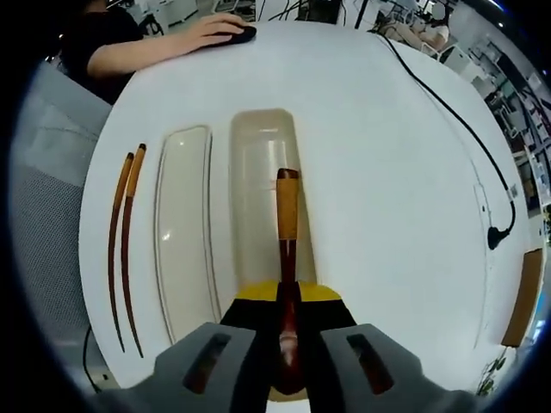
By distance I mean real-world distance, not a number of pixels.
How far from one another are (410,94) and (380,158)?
0.562ft

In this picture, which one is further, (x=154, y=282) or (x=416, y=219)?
(x=416, y=219)

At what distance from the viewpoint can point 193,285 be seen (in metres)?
0.119

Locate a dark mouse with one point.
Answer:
(235, 38)

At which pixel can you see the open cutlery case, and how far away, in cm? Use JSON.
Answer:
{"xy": [258, 163], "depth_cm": 14.5}

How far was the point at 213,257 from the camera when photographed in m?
0.126

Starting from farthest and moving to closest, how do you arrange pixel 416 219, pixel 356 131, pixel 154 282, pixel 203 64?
pixel 203 64 > pixel 356 131 > pixel 416 219 > pixel 154 282

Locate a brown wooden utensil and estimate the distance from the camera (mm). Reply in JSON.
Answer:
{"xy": [287, 206], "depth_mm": 133}

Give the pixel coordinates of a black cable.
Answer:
(497, 236)

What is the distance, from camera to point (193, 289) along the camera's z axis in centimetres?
11.8

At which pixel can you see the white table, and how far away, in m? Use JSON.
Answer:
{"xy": [386, 172], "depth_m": 0.154}

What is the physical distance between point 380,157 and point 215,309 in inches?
7.87

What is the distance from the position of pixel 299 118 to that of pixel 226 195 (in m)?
0.102

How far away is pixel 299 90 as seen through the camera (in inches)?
7.09

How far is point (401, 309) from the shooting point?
117 mm

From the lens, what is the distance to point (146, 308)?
0.107 m

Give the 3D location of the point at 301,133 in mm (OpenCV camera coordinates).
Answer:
(16, -62, 161)

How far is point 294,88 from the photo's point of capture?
18.1 centimetres

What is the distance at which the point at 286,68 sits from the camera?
0.194 meters

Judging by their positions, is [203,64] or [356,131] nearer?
[356,131]

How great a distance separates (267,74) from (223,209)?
0.176 m

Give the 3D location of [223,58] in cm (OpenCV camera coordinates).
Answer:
(-9.3, -21.5, 20.3)
